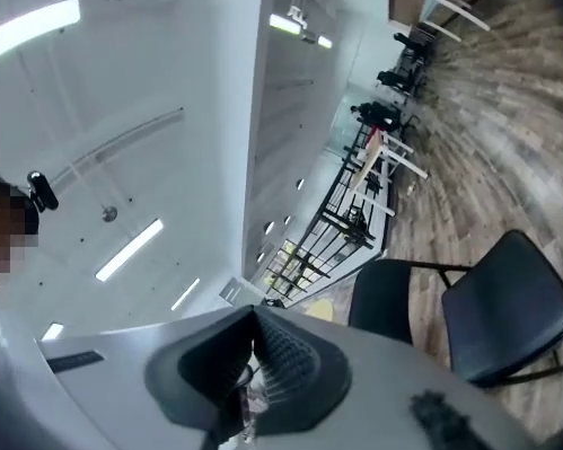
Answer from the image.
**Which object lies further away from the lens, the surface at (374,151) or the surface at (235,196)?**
the surface at (235,196)

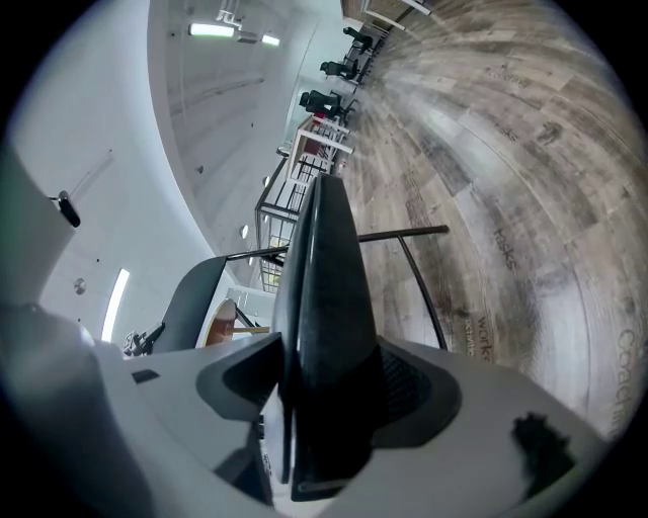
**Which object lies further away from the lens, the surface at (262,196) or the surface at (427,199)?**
the surface at (262,196)

